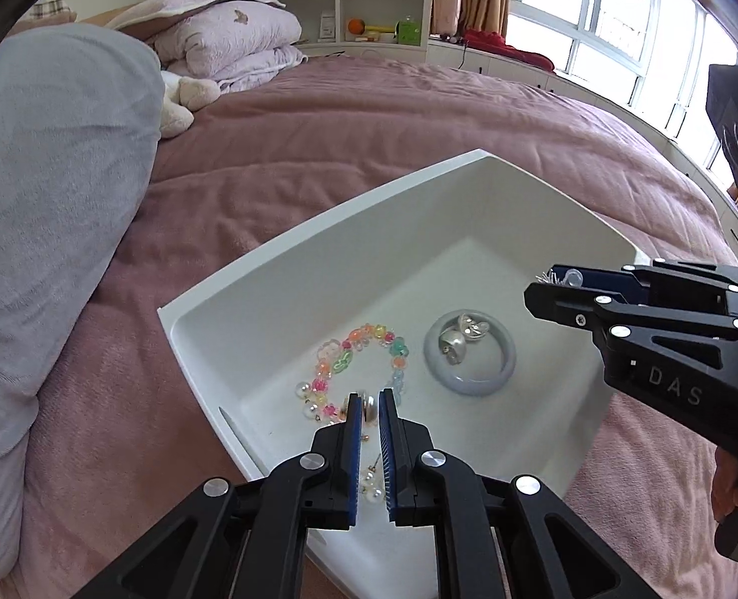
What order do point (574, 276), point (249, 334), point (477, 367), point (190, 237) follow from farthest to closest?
point (190, 237)
point (477, 367)
point (249, 334)
point (574, 276)

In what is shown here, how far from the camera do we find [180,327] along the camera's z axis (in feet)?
0.422

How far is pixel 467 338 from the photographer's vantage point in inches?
9.14

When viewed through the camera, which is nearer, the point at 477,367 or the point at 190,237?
the point at 477,367

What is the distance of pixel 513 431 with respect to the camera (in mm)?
188

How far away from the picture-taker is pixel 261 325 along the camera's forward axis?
6.84 inches

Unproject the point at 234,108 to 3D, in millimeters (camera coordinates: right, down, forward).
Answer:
(-258, -379, 476)

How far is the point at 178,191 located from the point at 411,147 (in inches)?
12.94

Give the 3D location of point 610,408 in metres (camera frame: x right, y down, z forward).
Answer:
(0.202, 0.085, 0.185)

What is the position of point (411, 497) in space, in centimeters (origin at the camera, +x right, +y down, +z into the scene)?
(1.1, 5.0, 6.6)

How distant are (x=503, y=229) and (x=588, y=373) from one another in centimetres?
15.8

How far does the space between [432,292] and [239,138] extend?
399 millimetres

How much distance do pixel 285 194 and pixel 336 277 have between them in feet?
0.624

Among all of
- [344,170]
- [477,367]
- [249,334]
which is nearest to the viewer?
[249,334]

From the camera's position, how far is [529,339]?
0.237 metres

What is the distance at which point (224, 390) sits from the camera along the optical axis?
0.174 metres

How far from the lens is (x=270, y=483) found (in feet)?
0.213

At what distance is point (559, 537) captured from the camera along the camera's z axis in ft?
0.150

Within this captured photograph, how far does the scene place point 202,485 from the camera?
0.060 m

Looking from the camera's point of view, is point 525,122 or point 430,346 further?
point 525,122

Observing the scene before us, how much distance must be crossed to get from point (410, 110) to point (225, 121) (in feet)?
1.099

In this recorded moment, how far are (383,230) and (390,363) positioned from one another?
96 millimetres

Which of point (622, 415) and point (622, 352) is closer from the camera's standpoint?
point (622, 352)
